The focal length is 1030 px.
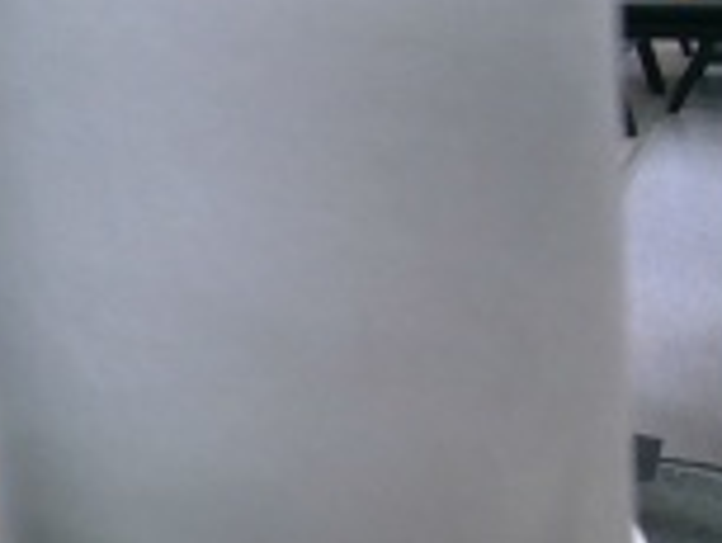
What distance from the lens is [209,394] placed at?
0.309 feet

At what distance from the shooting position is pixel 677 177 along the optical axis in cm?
298.8

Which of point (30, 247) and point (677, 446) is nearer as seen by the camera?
point (30, 247)

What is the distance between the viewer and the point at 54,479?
0.104 meters

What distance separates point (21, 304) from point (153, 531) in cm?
2.6

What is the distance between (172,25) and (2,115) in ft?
0.076

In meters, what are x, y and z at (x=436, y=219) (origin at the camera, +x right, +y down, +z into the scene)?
(0.006, -0.005, 0.094)

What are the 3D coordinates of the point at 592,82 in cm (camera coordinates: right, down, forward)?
(2.2, -1.8, 10.3)

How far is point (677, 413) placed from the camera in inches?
75.09

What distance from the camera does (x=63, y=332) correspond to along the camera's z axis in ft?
0.322

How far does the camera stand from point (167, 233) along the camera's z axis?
90mm

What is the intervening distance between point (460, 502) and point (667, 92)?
3.776m

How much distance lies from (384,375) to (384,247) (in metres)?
0.012

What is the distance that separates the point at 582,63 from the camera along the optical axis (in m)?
0.101

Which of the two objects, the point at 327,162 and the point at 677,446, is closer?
the point at 327,162

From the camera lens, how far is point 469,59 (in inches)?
3.57

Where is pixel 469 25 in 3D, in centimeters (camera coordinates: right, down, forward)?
(0.9, -2.1, 9.0)

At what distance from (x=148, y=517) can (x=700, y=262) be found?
8.193 feet

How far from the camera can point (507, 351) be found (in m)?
0.101

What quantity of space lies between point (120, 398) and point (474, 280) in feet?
0.115

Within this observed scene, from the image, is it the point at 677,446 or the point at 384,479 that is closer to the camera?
the point at 384,479
